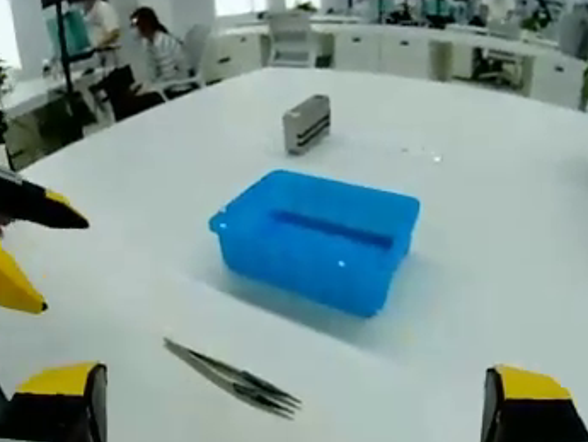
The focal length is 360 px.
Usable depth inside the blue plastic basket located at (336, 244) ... 0.049 m
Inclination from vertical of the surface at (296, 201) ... 11°
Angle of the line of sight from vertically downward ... 56°
